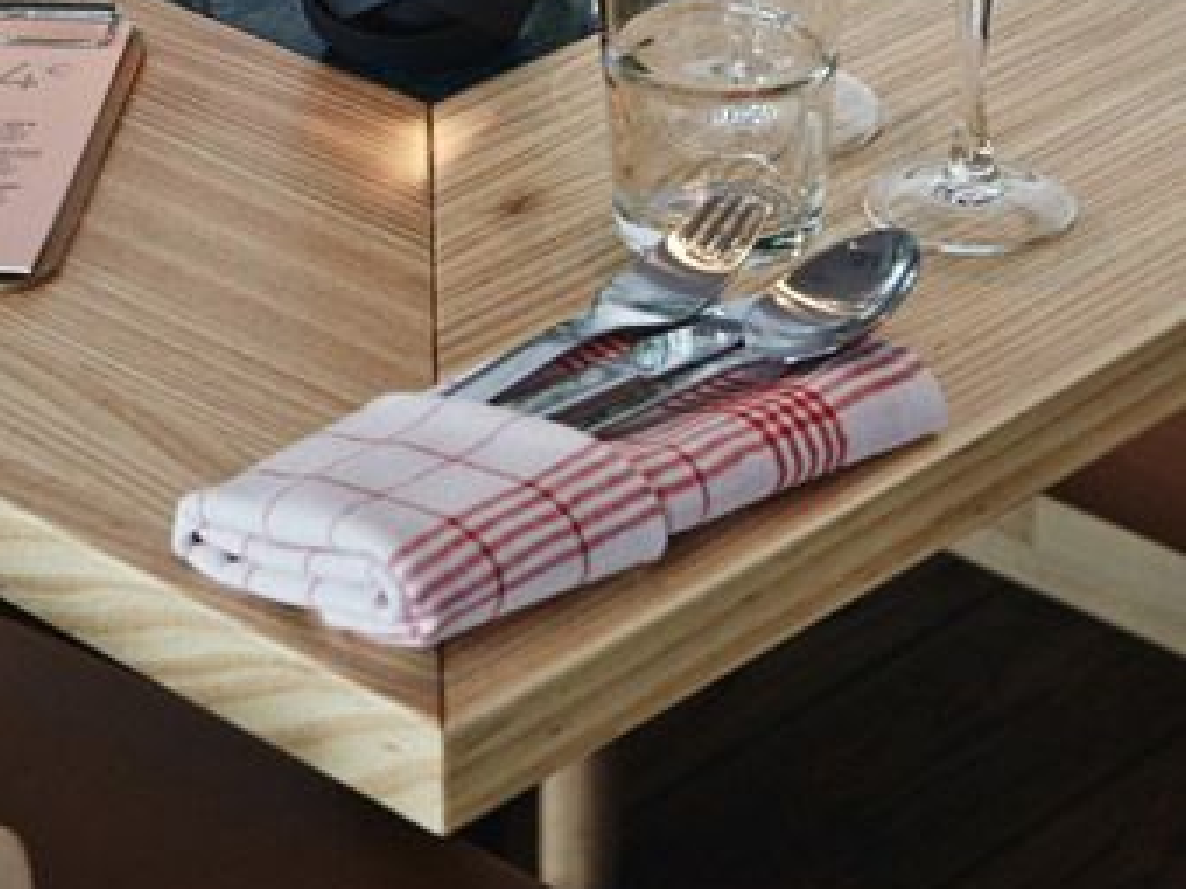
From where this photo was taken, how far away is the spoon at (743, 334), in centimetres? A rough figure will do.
Around 147 cm.

